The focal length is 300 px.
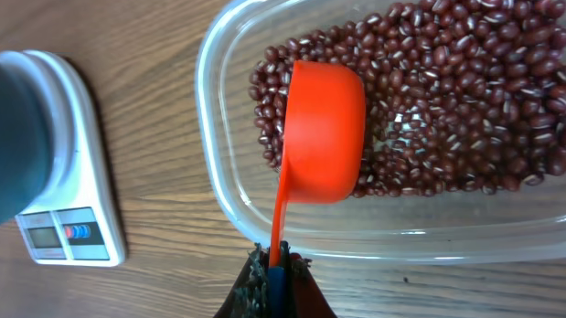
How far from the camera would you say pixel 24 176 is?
0.23 meters

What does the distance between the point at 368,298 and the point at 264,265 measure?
0.14 metres

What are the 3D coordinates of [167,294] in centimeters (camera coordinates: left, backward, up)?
(10.6, -27.3, -12.5)

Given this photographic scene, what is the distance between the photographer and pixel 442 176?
0.468 feet

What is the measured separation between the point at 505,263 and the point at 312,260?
109 millimetres

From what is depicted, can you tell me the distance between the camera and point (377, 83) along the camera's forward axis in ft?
0.49

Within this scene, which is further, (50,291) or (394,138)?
(50,291)

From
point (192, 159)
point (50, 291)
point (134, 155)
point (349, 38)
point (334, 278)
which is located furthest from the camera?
point (50, 291)

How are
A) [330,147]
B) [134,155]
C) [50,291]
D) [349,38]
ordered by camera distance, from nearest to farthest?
[330,147], [349,38], [134,155], [50,291]

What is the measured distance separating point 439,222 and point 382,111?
0.236 feet

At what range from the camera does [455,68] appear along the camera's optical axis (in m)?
0.13

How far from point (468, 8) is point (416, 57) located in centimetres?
2.6

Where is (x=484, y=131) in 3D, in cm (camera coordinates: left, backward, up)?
(-8.9, -13.0, 1.2)

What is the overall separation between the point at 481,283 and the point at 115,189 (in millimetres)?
303

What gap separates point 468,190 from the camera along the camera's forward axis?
13.5 centimetres

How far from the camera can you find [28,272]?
0.38 metres

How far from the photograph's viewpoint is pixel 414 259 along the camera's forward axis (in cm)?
17.5

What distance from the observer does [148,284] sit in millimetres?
283

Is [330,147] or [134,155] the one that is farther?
[134,155]

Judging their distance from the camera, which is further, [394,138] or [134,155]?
[134,155]

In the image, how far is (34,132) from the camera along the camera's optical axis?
239 mm

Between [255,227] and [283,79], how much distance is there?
0.253 feet

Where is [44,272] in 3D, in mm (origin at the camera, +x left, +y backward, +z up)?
(297, -367, -142)
